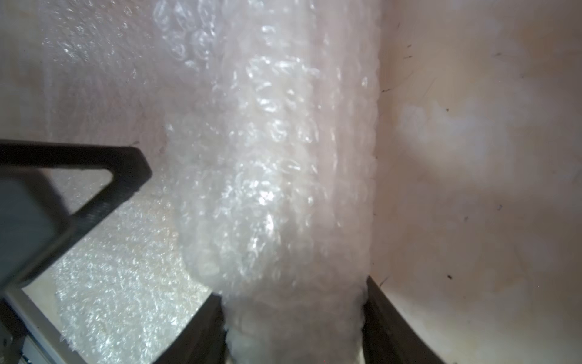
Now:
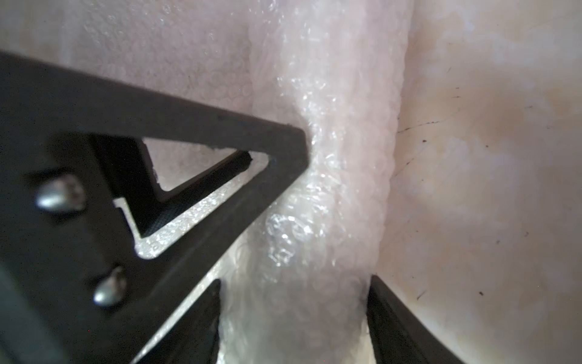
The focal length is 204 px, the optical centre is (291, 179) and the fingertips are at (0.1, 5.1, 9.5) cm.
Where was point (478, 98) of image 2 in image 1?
[434, 54]
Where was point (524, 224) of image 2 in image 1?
[496, 196]
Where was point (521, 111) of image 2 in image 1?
[487, 61]
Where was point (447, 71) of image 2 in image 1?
[396, 27]
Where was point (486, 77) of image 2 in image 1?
[442, 27]
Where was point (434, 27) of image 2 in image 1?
out of view
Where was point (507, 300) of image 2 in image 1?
[479, 283]
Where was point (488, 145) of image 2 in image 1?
[449, 109]
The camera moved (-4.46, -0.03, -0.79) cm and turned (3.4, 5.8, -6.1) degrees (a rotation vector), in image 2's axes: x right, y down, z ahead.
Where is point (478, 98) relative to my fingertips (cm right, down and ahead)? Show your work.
Match in image 1: (434, 54)
Lens distortion: small
Corrected for the turn = (434, 54) rotated by (-3.4, -5.8, 6.1) degrees = (412, 90)
Parallax in x = 412 - 478 = -66 px
Pixels from centre = 412 - 291 = 121 px
Depth = (focal length * move right - pixels from centre * move ahead) / parallax = (204 * (-4.46) - 121 * (-0.79)) / (-66) = (-909.84 - (-95.59)) / (-66) = -814.25 / (-66) = 12.3 cm
Right of the camera ≈ 11.3 cm
Down from the camera ≈ -4.6 cm
From the fingertips = (right, down, depth) - fingertips = (11.3, -4.6, 12.3) - (0.1, 5.1, 9.5) = (11.2, -9.7, 2.8) cm
Is that point where the fingertips would close? no
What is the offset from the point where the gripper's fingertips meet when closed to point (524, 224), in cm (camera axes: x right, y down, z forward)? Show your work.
Match in image 1: (496, 196)
Lens distortion: small
Corrected for the turn = (496, 196) rotated by (-3.4, -5.8, 6.1) degrees = (457, 225)
Parallax in x = 457 - 524 = -67 px
Pixels from centre = 457 - 291 = 166 px
Depth = (focal length * move right - pixels from centre * move ahead) / parallax = (204 * (-4.46) - 166 * (-0.79)) / (-67) = (-909.84 - (-131.14)) / (-67) = -778.7 / (-67) = 11.6 cm
Right of the camera ≈ 13.3 cm
Down from the camera ≈ 2.4 cm
From the fingertips = (right, down, depth) - fingertips = (13.3, 2.4, 11.6) - (0.1, 5.1, 9.5) = (13.2, -2.7, 2.1) cm
Is that point where the fingertips would close? no
